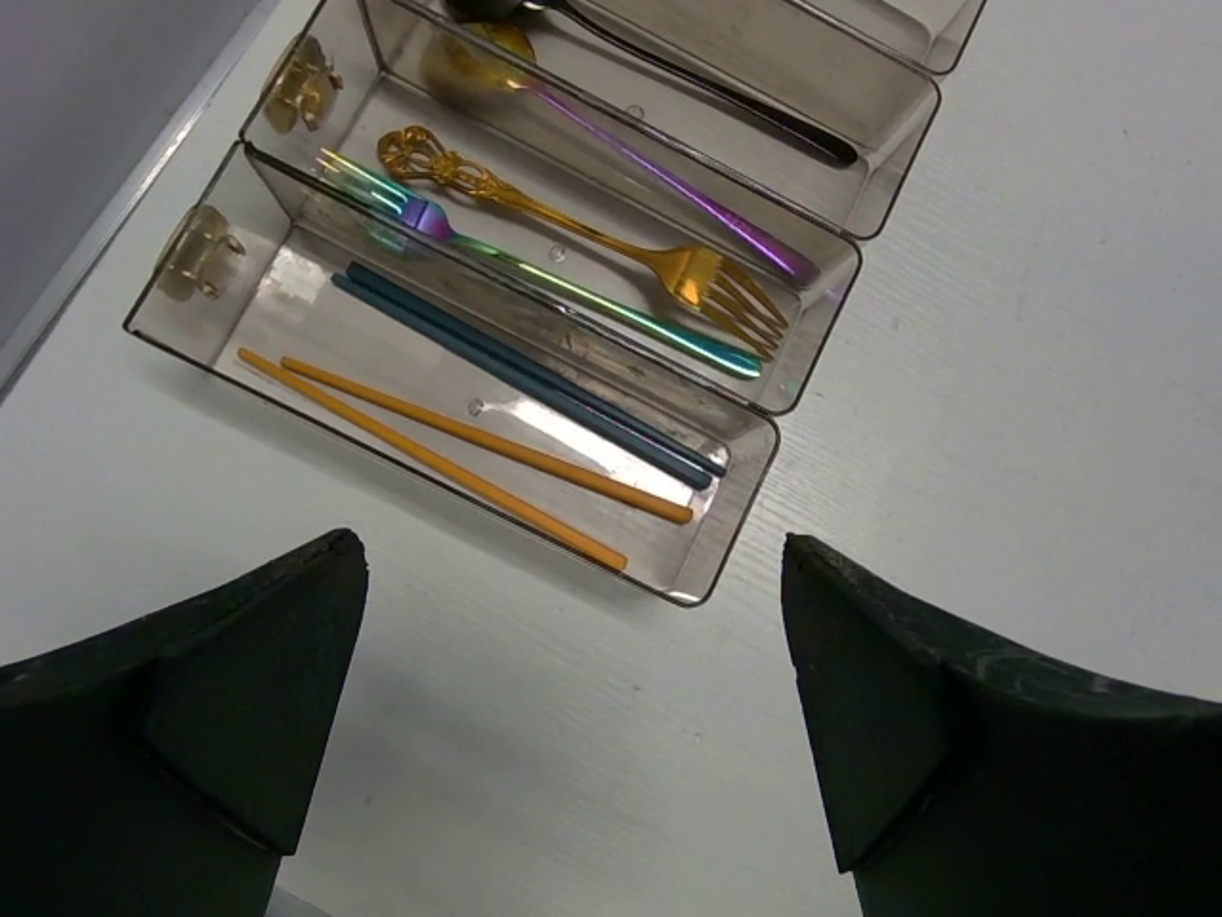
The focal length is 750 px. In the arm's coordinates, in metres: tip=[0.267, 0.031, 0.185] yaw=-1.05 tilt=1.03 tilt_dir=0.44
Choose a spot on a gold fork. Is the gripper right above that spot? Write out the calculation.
Gold fork: at (707, 281)
Spot straight below the gripper: (530, 562)
Gap right in the image ≈ 0.072 m
Gap up in the image ≈ 0.119 m
Image right, in the arm's axes = (cos(yaw), sin(yaw)) = (cos(-1.05), sin(-1.05)) = (0.498, -0.867)
Image up, in the arm's axes = (-sin(yaw), cos(yaw)) = (0.867, 0.498)
Move = gap right * image right + gap up * image up = 0.072 * (0.498, -0.867) + 0.119 * (0.867, 0.498) = (0.139, -0.003) m
New position = tip + move = (0.267, 0.031) + (0.139, -0.003) = (0.406, 0.028) m
Length of the move = sqrt(0.139^2 + (-0.003)^2) = 0.139 m
Lined up (within 0.02 m)? 0.139 >= 0.02, so no
